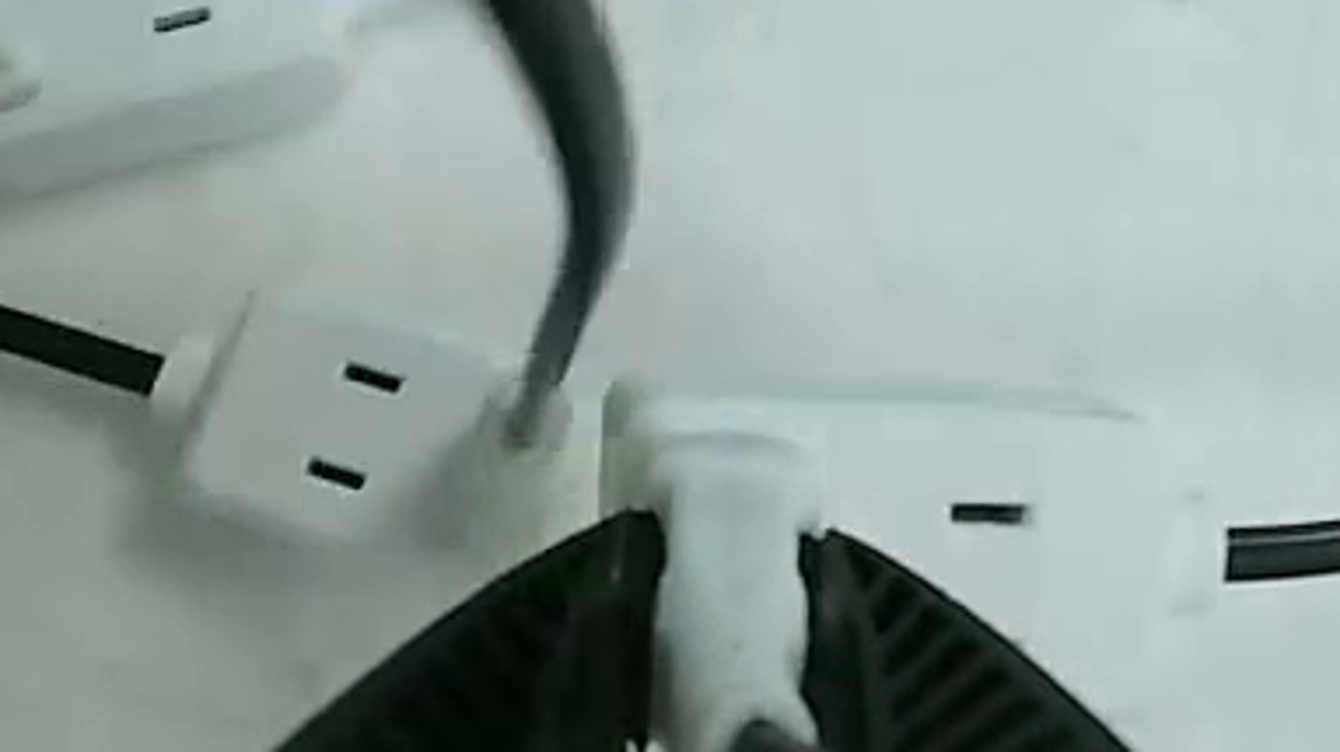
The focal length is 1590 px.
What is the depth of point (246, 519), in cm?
18.9
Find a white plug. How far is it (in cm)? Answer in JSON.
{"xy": [330, 424], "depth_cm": 18.6}
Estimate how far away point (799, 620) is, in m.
0.12
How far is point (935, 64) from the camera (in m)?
0.23
